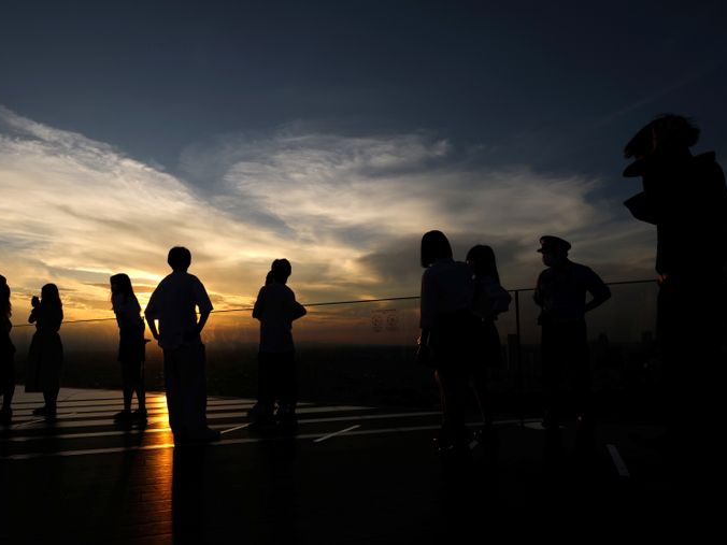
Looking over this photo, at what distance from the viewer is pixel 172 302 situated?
18.2 feet

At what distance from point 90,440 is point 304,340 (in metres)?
5.99

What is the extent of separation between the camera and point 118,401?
10530 mm

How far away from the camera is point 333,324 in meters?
11.6

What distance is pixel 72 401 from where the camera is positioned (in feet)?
34.7

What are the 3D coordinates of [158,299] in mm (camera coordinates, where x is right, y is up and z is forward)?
(-1966, -260, 5613)

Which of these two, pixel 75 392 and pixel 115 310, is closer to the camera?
pixel 115 310

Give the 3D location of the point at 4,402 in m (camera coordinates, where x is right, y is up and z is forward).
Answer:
(-4.44, -1.61, 7.20)

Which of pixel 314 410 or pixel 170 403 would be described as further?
pixel 314 410

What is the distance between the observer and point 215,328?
41.8ft

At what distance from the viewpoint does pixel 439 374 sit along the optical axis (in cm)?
430

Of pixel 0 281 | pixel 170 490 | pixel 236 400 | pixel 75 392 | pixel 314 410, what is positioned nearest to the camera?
pixel 170 490

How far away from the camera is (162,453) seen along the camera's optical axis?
4938mm

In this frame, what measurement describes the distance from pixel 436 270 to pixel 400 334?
6400mm

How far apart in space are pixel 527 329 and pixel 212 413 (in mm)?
4618

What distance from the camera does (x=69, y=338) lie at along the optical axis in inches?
554

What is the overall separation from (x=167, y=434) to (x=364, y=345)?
5.57 metres

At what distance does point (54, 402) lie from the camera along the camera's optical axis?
836 centimetres

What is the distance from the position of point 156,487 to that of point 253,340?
29.3ft

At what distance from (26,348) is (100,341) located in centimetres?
260

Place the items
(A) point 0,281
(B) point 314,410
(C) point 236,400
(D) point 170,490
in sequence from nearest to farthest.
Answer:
(D) point 170,490, (A) point 0,281, (B) point 314,410, (C) point 236,400

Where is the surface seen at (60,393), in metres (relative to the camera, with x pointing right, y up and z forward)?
(-6.60, -2.66, 12.72)

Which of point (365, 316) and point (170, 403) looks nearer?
point (170, 403)
